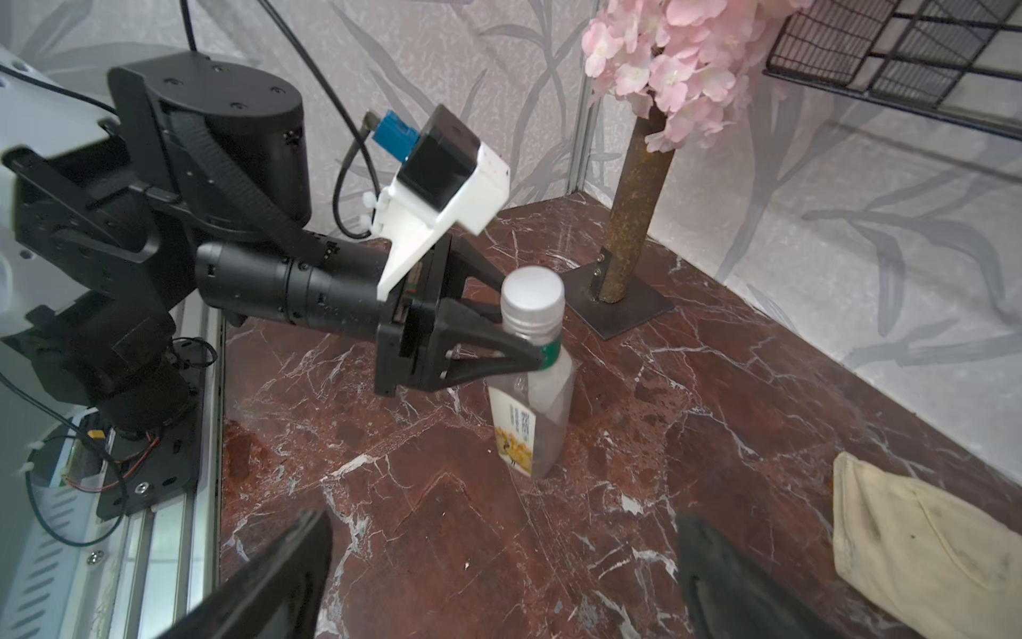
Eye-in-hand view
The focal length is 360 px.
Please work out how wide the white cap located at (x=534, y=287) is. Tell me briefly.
About 3.9 cm across.
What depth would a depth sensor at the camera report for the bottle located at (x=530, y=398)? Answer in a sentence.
The bottle located at (x=530, y=398) sits about 26.9 cm away.
